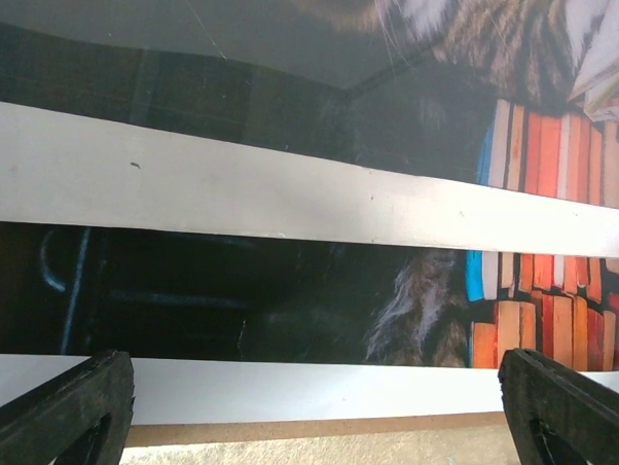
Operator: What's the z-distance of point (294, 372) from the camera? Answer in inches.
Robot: 4.8 inches
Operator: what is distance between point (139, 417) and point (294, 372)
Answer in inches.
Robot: 1.7 inches
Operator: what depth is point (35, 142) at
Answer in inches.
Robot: 3.5 inches
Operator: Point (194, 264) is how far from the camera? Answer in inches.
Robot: 4.2 inches
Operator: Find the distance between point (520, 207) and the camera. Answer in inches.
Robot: 6.7 inches
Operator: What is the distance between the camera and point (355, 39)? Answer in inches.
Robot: 5.1 inches
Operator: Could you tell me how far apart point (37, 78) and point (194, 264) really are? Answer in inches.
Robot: 2.2 inches
